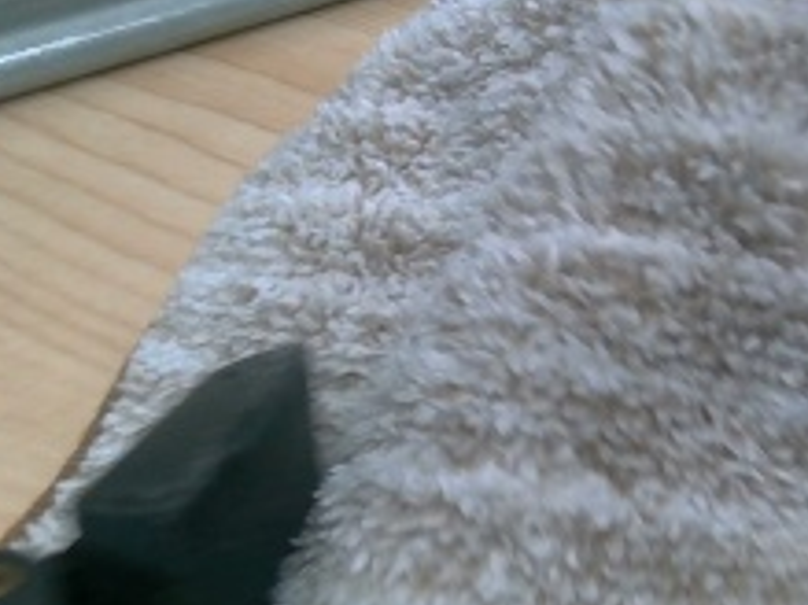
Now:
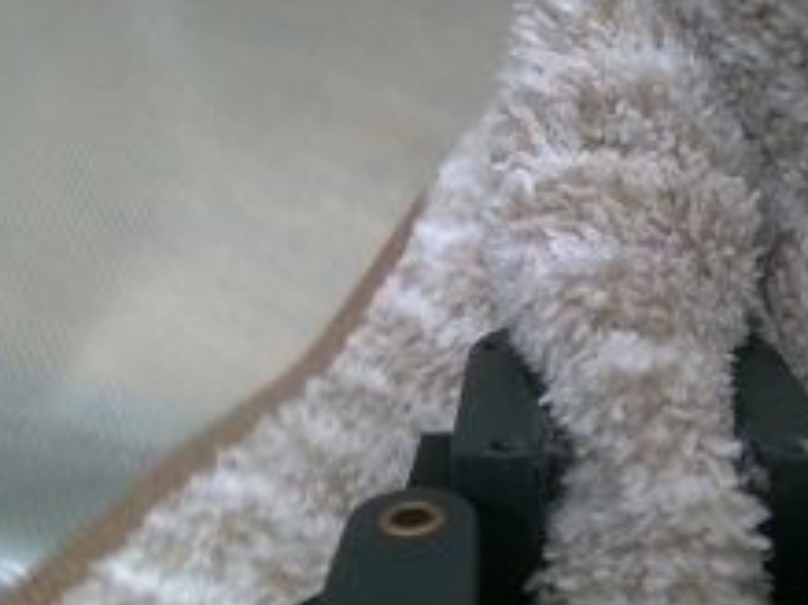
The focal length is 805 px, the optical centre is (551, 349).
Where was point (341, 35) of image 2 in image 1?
out of view
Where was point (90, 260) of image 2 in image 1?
out of view
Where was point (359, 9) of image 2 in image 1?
out of view
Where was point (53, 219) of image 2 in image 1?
out of view
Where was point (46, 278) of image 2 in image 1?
out of view
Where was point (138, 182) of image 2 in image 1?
out of view
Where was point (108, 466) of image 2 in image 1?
out of view
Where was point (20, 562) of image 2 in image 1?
out of view
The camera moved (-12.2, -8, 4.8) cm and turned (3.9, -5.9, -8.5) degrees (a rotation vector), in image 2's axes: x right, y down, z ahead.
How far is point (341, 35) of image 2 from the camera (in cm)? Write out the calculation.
Match in image 1: out of view, so can't triangulate
Estimated depth ≈ 17.5 cm
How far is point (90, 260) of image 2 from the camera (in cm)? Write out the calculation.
Match in image 1: out of view, so can't triangulate
Estimated depth ≈ 14.0 cm
